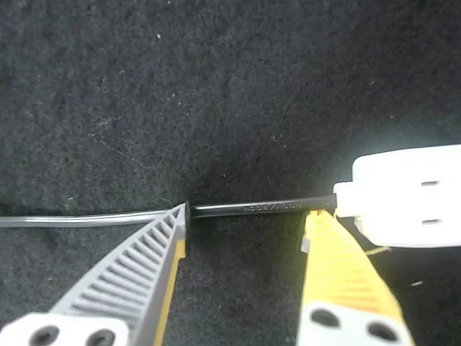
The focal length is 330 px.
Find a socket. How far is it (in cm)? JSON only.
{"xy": [407, 195], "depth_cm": 9.8}
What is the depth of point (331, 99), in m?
0.11
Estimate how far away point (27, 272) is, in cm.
13.2
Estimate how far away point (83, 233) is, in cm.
12.7
